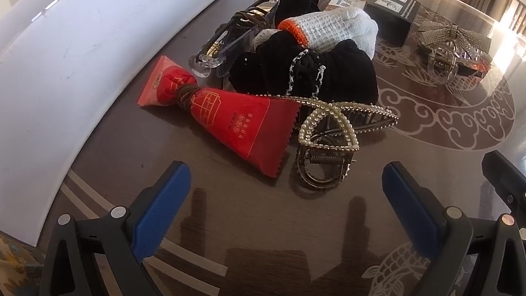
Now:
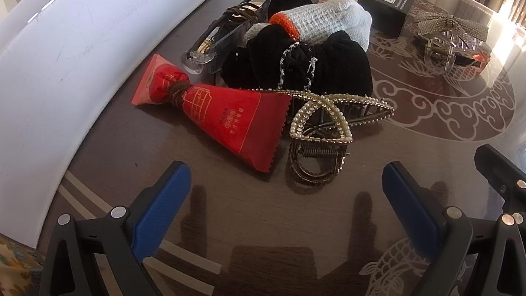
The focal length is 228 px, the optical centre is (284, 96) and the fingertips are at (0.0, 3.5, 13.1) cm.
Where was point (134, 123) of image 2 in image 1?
[140, 124]
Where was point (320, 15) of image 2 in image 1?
[328, 23]
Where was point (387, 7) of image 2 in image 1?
[392, 15]
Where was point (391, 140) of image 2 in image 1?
[394, 148]
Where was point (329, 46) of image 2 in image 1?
[337, 54]
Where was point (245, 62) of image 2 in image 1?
[254, 67]
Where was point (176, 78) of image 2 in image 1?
[184, 81]
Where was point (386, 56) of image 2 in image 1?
[390, 64]
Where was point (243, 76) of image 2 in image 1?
[252, 82]
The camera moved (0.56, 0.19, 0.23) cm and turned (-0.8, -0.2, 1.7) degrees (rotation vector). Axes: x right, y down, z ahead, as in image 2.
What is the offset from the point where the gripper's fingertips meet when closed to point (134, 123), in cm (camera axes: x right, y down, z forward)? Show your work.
In image 1: (140, 124)
Lens distortion: too large to triangulate
Depth by eye ≈ 13.6 cm
Right of the camera ≈ -10.7 cm
Down from the camera ≈ 1.9 cm
Offset = (right, down, depth) - fingertips = (-10.7, 1.9, 13.6) - (0.0, 3.5, 13.1) = (-10.7, -1.6, 0.5) cm
Would the fingertips close on that exact spot? no
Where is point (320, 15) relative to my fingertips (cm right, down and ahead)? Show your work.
In image 1: (328, 23)
Lens distortion: small
With the camera's turn undone = (328, 23) rotated by (0.8, 0.2, -1.7) degrees = (327, 18)
Parallax in x = 327 - 320 = 7 px, too small to triangulate
Depth by eye ≈ 15.3 cm
Right of the camera ≈ 2.6 cm
Down from the camera ≈ -5.8 cm
Offset = (right, down, depth) - fingertips = (2.6, -5.8, 15.3) - (0.0, 3.5, 13.1) = (2.6, -9.3, 2.2) cm
Would the fingertips close on that exact spot? no
